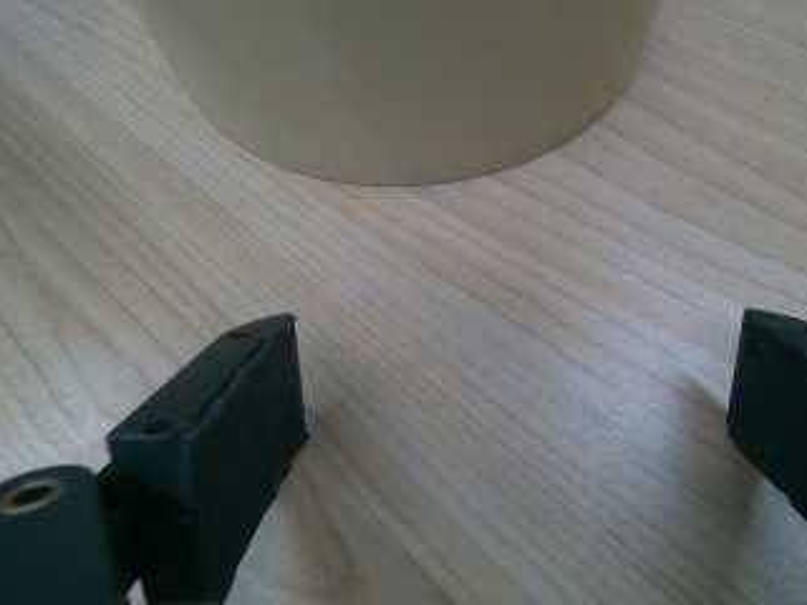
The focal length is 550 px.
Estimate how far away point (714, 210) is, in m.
0.128
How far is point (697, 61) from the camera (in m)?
0.153
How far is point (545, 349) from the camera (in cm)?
11.1
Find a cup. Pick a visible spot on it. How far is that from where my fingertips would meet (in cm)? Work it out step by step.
Where the fingertips would meet: at (513, 334), depth ≈ 11.2 cm
Cup: at (366, 92), depth ≈ 10.7 cm
Forward = object depth - fingertip depth = 10.7 - 11.2 = -0.5 cm
Right of the fingertips ≈ -2.9 cm
Down from the fingertips ≈ -4.8 cm
Straight-line distance = √(forward² + right² + down²) = √((-0.5)² + (-2.9)² + (-4.8)²) = 5.6 cm
